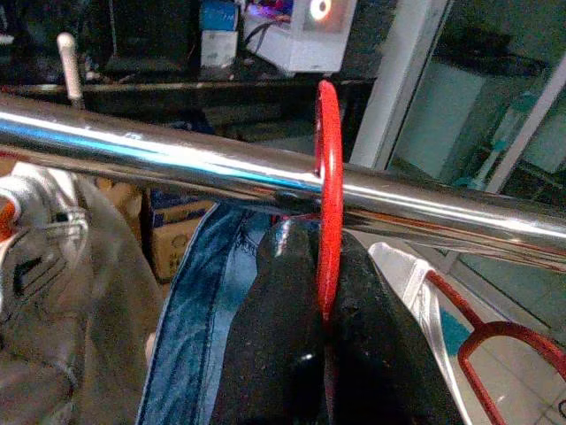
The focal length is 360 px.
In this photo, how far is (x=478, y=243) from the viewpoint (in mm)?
111

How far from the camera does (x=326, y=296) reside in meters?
0.07

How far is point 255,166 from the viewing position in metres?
0.11

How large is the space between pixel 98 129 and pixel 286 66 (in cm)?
89.4

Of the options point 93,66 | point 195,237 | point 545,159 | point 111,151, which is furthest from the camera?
point 545,159

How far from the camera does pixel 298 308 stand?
0.202 feet

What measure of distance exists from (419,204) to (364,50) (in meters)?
1.04

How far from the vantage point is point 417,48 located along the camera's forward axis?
1207mm

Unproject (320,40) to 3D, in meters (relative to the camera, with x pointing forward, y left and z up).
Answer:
(0.923, -0.098, 0.430)

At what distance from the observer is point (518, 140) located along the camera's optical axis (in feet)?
3.41

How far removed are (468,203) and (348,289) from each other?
0.06 m

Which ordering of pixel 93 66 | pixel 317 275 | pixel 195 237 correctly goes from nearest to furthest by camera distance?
pixel 317 275 < pixel 195 237 < pixel 93 66

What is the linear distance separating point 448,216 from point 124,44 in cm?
81.8

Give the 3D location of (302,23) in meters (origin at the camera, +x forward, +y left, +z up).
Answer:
(0.882, -0.050, 0.452)

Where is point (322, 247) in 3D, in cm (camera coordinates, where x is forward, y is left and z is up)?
(6.9, -0.8, -0.8)

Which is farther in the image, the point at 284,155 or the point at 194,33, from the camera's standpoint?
the point at 194,33

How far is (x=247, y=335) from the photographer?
0.06 m

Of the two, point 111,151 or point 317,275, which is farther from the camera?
point 111,151

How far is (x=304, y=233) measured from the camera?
0.289 ft

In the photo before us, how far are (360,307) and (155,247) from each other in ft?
3.09

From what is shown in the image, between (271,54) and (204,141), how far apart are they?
94.0 centimetres

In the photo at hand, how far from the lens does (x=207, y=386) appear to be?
160 mm
